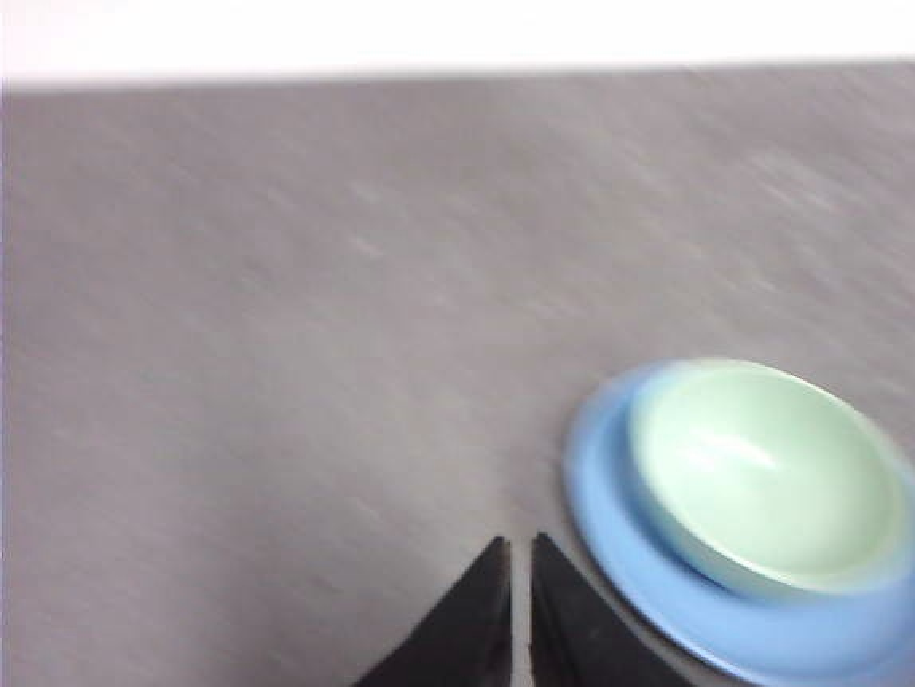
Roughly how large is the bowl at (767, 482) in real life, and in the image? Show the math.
Physical size ≈ 14.3 cm
Edge pixels: (636, 485), (900, 469)
Size in the image = sqrt((900 - 636)^2 + (485 - 469)^2) = 264 px
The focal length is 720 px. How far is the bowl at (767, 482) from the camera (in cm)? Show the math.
Depth = focal length * physical size / size in the image = 720 * 14.3 / 264 = 39.0 cm
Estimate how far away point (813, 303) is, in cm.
56.6
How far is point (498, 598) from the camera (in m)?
0.099
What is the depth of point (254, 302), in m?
0.484
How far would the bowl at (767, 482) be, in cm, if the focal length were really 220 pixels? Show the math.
Depth = focal length * physical size / size in the image = 220 * 14.3 / 264 = 11.9 cm
